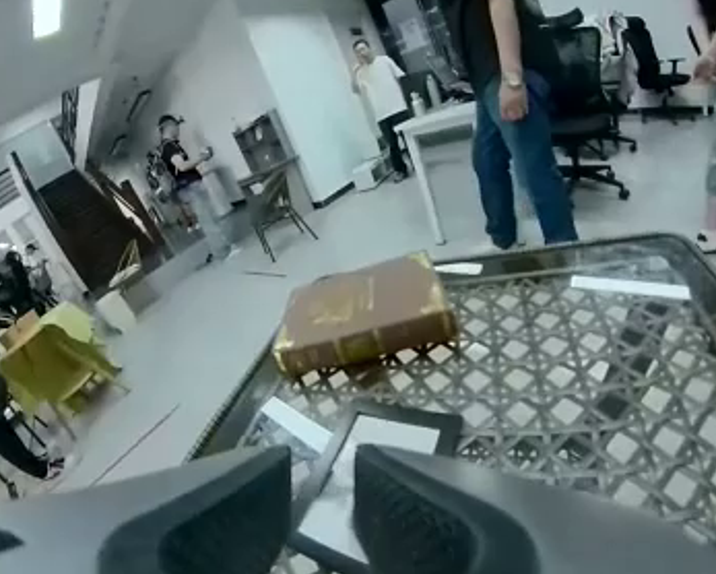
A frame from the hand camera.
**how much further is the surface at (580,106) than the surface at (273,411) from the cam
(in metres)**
1.34 m

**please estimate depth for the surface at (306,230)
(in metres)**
3.17 m

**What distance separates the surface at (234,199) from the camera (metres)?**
4.12 m

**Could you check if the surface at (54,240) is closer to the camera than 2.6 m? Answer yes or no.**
no

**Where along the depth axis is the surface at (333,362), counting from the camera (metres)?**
0.36 m

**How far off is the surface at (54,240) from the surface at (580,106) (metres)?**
6.16 m

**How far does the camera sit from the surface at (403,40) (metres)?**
4.08 m

